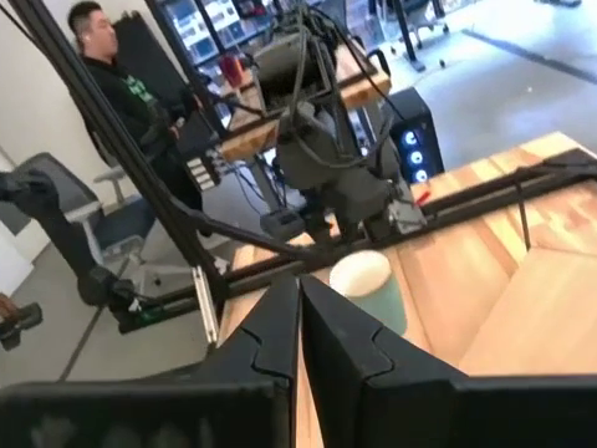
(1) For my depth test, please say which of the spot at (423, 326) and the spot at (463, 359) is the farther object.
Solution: spot at (423, 326)
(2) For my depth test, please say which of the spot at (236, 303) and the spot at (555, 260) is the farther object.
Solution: spot at (236, 303)
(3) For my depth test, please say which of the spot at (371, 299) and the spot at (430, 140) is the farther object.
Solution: spot at (430, 140)
